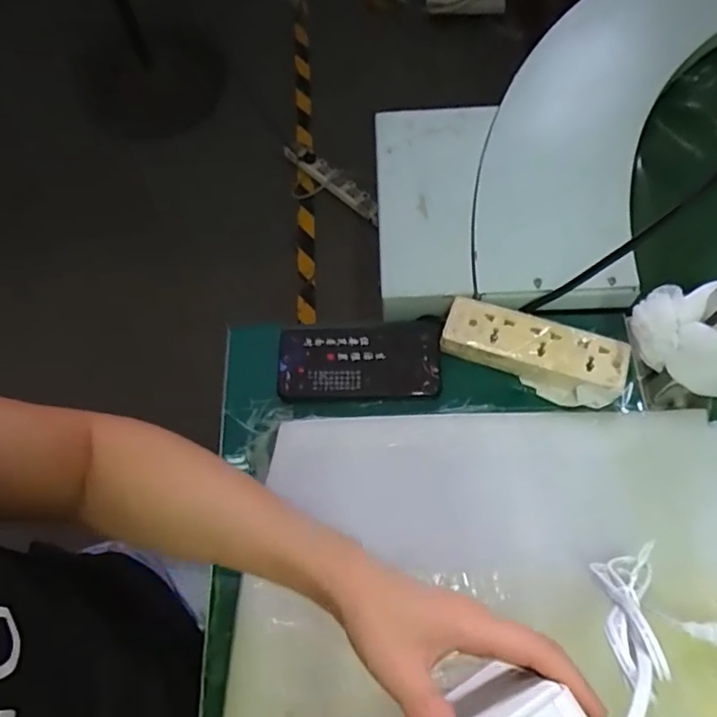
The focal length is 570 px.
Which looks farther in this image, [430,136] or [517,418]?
[430,136]

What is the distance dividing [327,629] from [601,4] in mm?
805

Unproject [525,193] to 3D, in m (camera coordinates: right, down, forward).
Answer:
(0.257, -0.254, 0.886)

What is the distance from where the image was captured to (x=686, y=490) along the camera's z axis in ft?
1.622

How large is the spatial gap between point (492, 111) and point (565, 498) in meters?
0.432

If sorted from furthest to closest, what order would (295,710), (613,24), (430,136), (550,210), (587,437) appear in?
1. (550,210)
2. (613,24)
3. (430,136)
4. (587,437)
5. (295,710)

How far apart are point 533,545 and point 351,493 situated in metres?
0.172

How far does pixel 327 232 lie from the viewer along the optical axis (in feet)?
5.581

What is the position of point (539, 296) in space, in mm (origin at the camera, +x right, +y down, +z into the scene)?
(176, -61, 558)

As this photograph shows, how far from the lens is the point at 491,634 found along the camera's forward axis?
1.029 ft

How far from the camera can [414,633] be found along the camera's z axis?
0.322m

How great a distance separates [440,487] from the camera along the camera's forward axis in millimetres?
539

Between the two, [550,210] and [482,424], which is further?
[550,210]

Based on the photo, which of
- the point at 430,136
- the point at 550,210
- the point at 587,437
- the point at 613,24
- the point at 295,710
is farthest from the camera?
the point at 550,210

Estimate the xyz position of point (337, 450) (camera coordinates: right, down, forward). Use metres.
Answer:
(-0.020, 0.087, 0.540)

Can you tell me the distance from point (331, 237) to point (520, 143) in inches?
36.47

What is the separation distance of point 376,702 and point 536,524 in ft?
0.673

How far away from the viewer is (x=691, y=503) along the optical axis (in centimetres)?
49.2

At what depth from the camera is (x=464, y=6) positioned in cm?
170.5

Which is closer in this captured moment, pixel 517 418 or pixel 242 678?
pixel 242 678

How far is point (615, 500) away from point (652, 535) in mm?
41

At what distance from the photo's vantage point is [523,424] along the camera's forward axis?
530mm

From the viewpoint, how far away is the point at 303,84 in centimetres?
210.9
